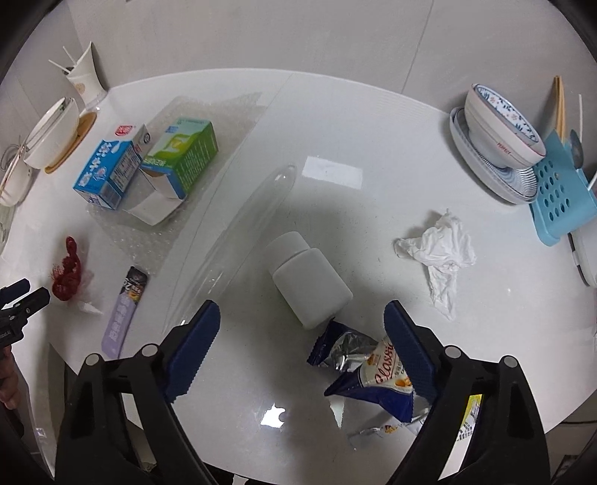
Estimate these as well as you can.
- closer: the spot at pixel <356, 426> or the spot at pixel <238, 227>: The spot at pixel <356, 426>.
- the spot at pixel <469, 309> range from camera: 18.7 cm.
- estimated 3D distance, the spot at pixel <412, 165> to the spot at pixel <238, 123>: 23.0 cm.
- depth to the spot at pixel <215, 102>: 28.7 cm.
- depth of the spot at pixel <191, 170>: 20.3 cm.
